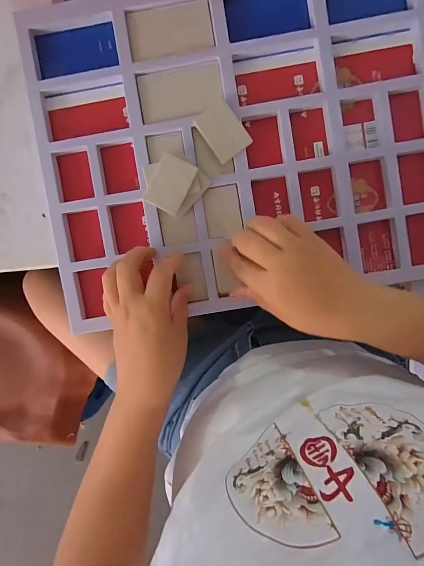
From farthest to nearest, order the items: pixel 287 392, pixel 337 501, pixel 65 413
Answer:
pixel 65 413, pixel 287 392, pixel 337 501

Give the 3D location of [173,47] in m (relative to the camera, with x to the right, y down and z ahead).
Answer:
(-0.042, -0.252, 0.334)

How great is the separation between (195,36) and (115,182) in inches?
6.93

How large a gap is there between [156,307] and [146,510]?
0.188 m

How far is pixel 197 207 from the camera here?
34.0 cm

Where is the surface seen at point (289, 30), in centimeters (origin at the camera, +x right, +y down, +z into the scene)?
(8.2, -27.0, 33.7)

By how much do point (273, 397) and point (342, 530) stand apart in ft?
0.402

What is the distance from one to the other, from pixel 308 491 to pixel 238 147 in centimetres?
30.0

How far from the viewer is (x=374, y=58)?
36.4 cm

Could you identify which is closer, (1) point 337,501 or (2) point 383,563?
(2) point 383,563

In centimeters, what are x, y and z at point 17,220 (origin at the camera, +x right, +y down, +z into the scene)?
(-23.6, -7.7, 37.5)

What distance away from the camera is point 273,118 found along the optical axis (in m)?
0.344

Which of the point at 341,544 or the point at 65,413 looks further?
the point at 65,413

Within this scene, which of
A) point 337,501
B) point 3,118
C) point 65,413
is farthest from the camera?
point 65,413

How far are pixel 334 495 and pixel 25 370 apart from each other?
57.9 centimetres

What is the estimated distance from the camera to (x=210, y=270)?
0.346m

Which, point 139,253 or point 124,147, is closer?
point 139,253

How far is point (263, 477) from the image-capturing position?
0.696ft

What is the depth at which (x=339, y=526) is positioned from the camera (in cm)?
17.8

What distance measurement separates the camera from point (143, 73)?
1.093 ft

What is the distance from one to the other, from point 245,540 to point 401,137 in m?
0.406

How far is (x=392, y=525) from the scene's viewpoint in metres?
0.164

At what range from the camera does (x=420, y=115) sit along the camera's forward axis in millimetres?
347
